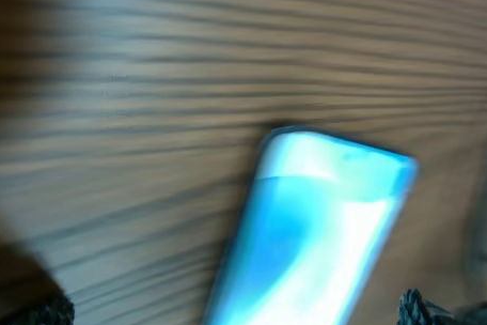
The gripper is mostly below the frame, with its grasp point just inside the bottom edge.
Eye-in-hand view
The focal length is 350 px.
Operator: Which way is the phone, left or right of the gripper jaws? Answer in a sentence.
Robot: For the phone, it's right.
Operator: Vertical misalignment, gripper frame, to the phone: how much and which way, in m? Round it. Answer in a sentence.
Robot: You need 0.02 meters up.
Operator: What's the z-distance of the phone from the camera, in m? Round it. Tell me briefly.
Robot: Close to 0.12 meters.
